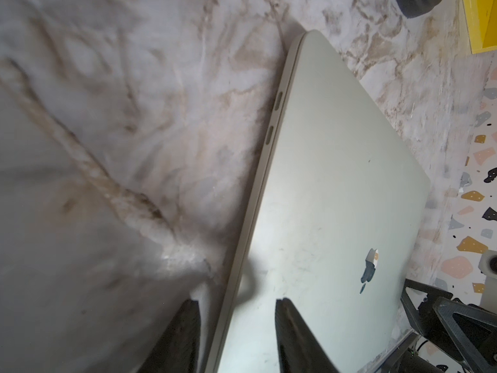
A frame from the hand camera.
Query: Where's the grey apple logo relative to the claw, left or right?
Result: right
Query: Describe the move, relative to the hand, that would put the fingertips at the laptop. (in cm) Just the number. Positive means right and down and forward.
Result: (6.5, -2.3, 5.9)
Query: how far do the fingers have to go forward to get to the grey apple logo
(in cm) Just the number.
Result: 8.4
